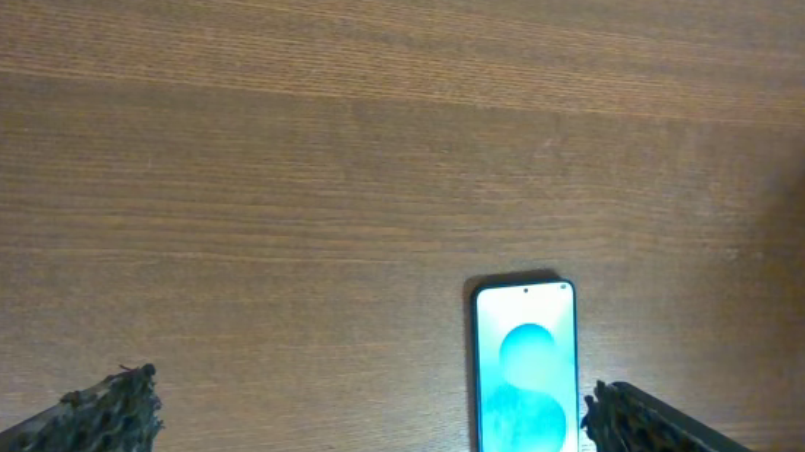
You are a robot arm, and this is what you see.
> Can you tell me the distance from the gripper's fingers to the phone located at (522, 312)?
roughly 9.7 inches
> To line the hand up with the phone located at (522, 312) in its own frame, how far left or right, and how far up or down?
3.7 inches to the right, 4.6 inches down
